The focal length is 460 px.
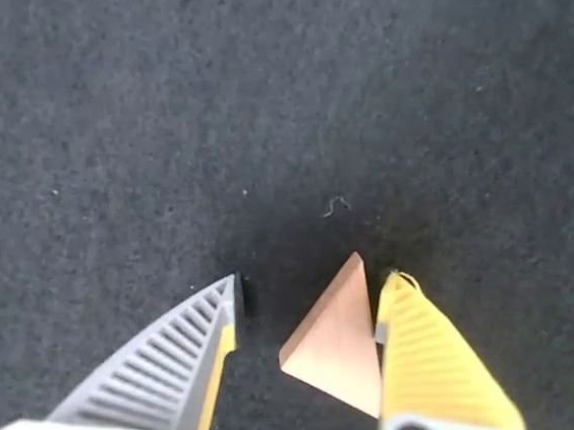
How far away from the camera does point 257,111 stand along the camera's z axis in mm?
133

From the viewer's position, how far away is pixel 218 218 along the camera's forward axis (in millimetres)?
139

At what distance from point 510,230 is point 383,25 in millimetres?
69

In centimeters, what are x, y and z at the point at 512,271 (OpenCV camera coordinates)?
(6.7, 1.7, 13.9)

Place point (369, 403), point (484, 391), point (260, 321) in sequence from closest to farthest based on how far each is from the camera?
point (484, 391), point (369, 403), point (260, 321)

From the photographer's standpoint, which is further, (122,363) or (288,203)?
(288,203)

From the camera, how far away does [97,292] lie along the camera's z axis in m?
0.144

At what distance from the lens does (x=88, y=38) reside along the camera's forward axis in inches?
5.16

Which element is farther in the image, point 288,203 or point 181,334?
point 288,203

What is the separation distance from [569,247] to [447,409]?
82 millimetres

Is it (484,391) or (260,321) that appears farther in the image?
(260,321)

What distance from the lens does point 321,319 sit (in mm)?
125

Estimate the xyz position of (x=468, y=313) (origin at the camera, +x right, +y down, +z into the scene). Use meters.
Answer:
(0.055, 0.030, 0.141)

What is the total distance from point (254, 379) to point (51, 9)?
125mm

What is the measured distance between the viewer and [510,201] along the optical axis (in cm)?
13.7

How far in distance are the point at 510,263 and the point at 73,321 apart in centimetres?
13.6

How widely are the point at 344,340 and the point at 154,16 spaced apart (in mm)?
104

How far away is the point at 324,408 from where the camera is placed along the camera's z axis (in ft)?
0.474

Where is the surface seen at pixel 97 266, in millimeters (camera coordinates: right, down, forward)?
(-59, 16, 142)

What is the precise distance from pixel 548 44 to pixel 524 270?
2.53 inches

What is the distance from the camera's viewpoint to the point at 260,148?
135 millimetres

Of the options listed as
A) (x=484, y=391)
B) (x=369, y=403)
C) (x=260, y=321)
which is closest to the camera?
(x=484, y=391)

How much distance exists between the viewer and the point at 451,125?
0.134 meters
